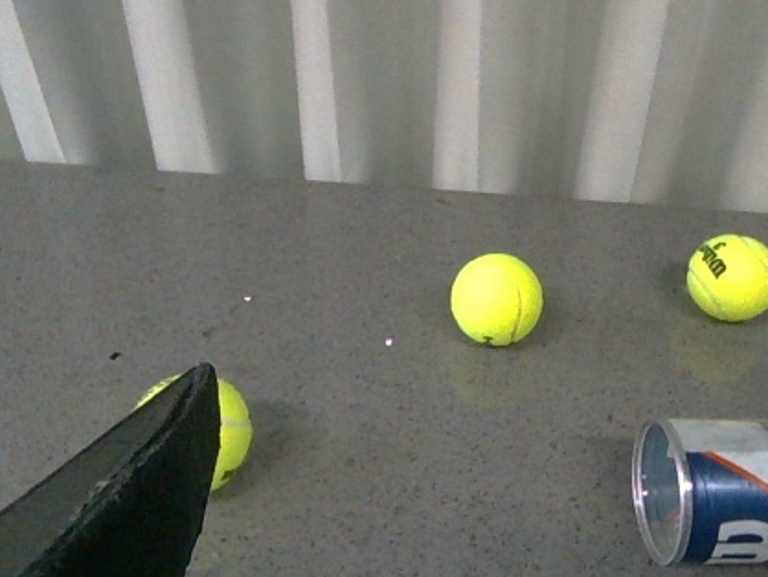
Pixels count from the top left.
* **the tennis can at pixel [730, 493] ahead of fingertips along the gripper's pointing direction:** 14.4 centimeters.
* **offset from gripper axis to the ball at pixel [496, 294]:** 2.9 centimeters right, then 22.6 centimeters down.
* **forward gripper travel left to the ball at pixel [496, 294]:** 35.9 centimeters.
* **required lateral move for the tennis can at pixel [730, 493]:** Right.
